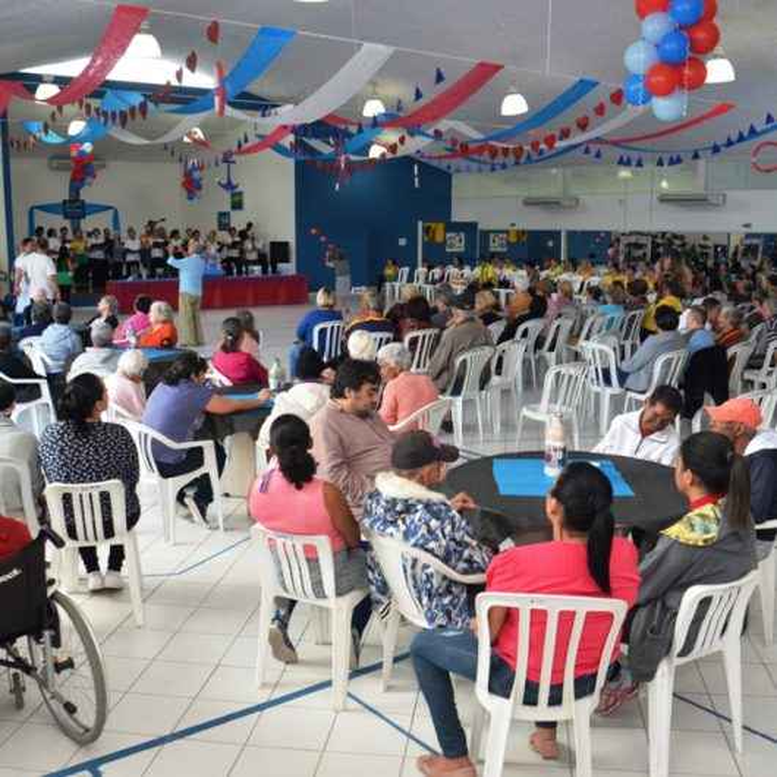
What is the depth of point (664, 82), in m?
5.57
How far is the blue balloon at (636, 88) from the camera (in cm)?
610.9
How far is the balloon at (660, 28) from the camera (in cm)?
529.3
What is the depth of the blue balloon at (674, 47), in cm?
535.2
